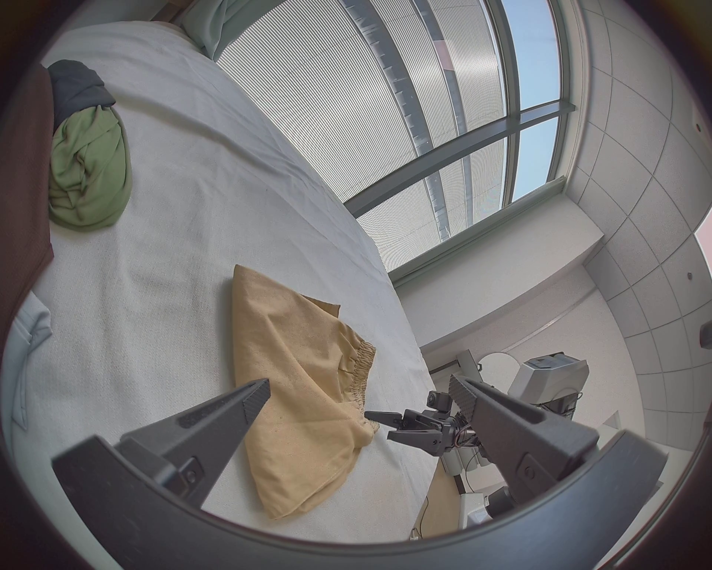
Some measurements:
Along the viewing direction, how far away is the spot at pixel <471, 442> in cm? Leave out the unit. 23.7
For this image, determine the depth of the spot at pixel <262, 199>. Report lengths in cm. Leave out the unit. 34.5
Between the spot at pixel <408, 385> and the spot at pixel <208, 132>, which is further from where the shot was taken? spot at pixel <408, 385>
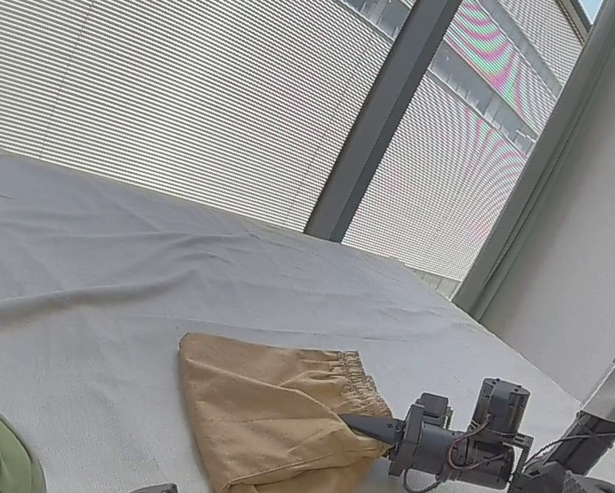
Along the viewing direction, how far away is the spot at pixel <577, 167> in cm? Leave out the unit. 191.0
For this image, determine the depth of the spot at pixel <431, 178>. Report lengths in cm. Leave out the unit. 179.3
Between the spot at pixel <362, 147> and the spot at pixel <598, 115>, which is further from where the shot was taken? spot at pixel <598, 115>
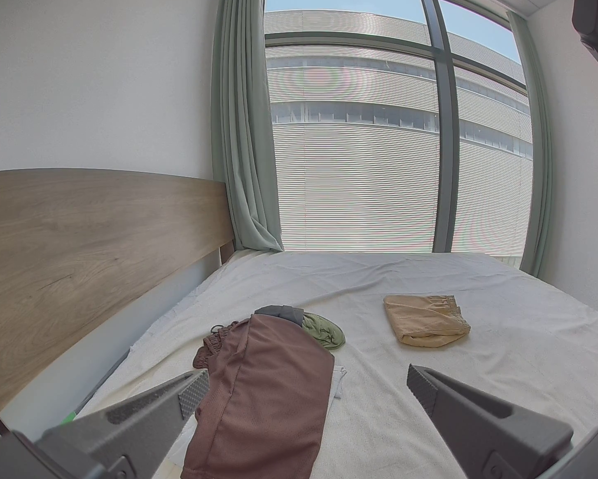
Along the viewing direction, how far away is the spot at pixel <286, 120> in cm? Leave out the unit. 141.3
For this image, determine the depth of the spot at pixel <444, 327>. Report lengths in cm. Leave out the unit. 48.6
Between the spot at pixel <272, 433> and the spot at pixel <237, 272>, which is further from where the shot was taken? spot at pixel <237, 272>
